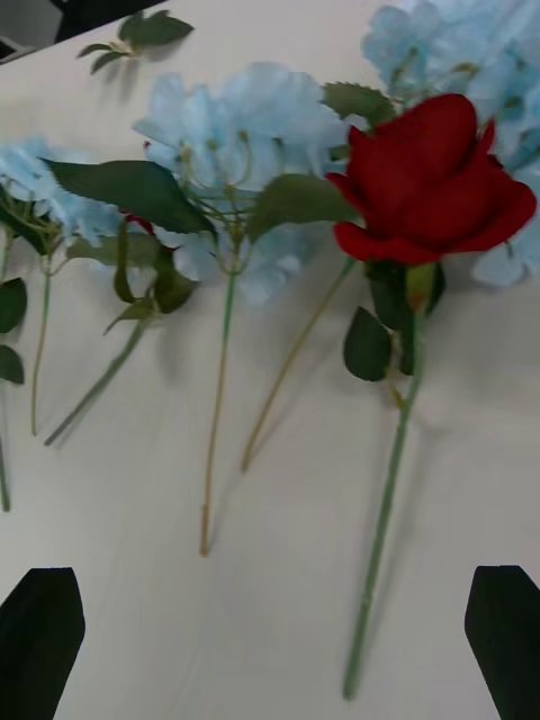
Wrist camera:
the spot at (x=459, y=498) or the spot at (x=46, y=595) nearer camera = the spot at (x=46, y=595)
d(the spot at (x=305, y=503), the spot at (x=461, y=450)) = 4.0 in
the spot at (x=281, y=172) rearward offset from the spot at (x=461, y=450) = 2.0 in
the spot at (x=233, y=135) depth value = 11.5 in
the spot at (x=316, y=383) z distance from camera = 11.8 in
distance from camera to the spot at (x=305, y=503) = 11.3 in
